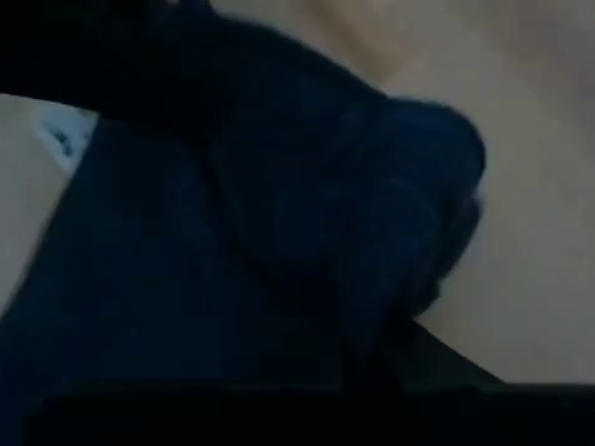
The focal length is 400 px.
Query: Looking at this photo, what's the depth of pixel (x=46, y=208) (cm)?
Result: 17.6
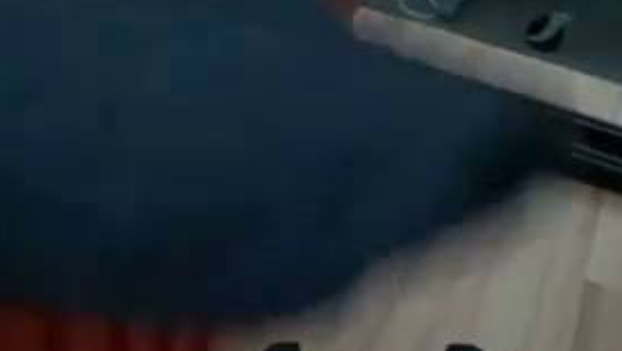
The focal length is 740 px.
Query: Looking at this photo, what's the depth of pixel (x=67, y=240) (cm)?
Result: 14.7
